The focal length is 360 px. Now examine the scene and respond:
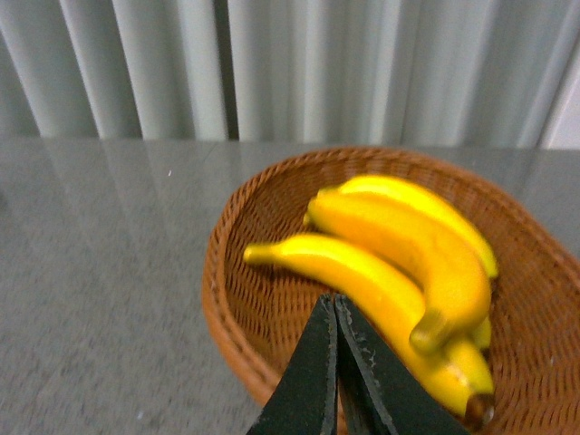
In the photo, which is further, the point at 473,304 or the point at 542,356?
the point at 542,356

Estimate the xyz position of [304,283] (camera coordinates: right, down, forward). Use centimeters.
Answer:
(1.2, 5.2, 30.9)

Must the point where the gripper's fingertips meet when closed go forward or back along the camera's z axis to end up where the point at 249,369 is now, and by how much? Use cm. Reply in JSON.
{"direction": "forward", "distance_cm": 7.5}

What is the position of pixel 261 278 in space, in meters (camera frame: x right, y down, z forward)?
(-0.024, 0.047, 0.299)

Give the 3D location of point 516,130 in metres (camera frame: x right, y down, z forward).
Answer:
(0.390, -0.158, 0.619)

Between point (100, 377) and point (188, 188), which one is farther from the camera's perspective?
point (188, 188)

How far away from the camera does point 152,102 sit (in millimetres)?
614

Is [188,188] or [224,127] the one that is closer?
[188,188]

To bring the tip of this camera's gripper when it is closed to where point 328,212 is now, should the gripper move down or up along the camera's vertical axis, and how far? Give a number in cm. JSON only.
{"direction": "up", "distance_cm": 3.1}

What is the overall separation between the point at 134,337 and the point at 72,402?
0.056m

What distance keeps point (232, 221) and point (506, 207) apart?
0.773 ft

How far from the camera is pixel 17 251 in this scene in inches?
14.33

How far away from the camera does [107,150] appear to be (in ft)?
1.951

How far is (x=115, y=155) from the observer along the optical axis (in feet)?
1.902

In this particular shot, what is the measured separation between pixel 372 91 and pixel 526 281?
42.7 cm

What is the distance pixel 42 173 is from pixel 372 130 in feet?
1.731

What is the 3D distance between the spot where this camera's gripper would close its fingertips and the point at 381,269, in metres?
0.179

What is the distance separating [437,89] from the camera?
59.8 centimetres

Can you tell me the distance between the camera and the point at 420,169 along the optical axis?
15.44 inches

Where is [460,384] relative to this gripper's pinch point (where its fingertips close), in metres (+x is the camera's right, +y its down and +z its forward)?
(0.082, 0.063, 0.088)

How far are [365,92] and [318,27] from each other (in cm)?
13.6

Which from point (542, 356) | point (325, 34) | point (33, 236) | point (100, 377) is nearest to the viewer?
point (542, 356)

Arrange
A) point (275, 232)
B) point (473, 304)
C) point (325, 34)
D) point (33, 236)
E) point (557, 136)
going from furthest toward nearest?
point (557, 136)
point (325, 34)
point (33, 236)
point (275, 232)
point (473, 304)

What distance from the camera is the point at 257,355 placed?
0.596ft

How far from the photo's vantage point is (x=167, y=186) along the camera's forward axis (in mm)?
486

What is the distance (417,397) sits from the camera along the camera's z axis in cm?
6.4

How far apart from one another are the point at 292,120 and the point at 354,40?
0.165 meters
